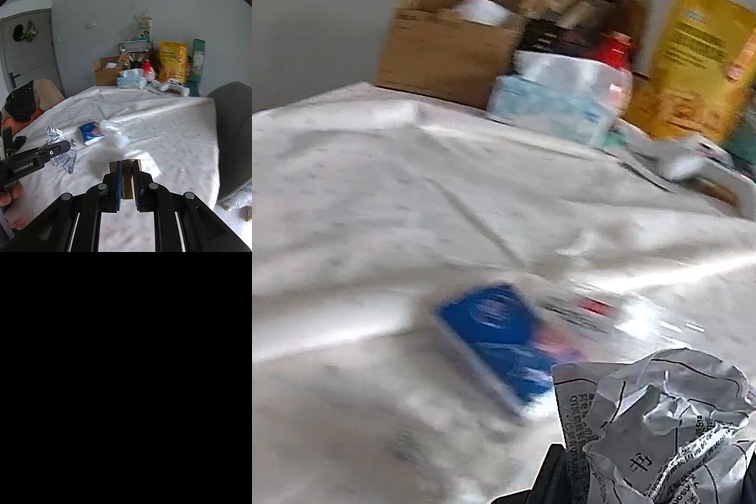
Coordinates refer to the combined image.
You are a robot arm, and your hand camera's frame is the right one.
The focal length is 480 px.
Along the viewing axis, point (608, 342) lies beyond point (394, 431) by 3.3 cm.
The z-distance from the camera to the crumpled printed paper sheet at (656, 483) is 8.4 cm.
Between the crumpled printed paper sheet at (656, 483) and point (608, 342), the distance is 14.4 cm.
